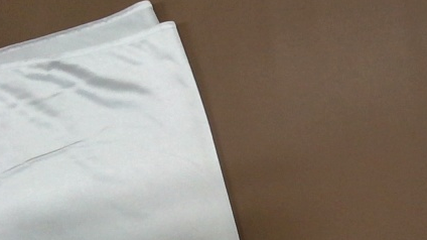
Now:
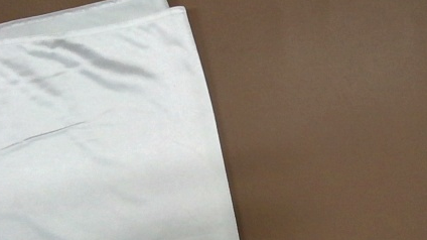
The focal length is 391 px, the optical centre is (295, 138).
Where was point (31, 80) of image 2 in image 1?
[29, 102]
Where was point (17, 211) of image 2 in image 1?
[22, 232]
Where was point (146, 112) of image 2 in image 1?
[143, 127]
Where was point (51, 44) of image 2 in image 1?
[47, 67]
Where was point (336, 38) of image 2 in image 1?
[326, 43]
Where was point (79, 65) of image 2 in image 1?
[74, 85]
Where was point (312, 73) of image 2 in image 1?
[304, 78]
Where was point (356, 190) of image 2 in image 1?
[354, 192]
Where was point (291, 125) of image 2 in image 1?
[286, 131]
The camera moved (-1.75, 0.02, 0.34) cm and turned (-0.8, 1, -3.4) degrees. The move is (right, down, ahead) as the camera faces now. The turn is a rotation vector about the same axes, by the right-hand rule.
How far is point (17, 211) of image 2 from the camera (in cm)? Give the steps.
Same point in image 1: (22, 232)
Lens distortion: small
Corrected for the turn = (22, 232) rotated by (0.8, -1, 3.4) degrees = (8, 211)
Parallax in x = 8 - 17 = -9 px, too small to triangulate
Depth by eye ~ 58.6 cm
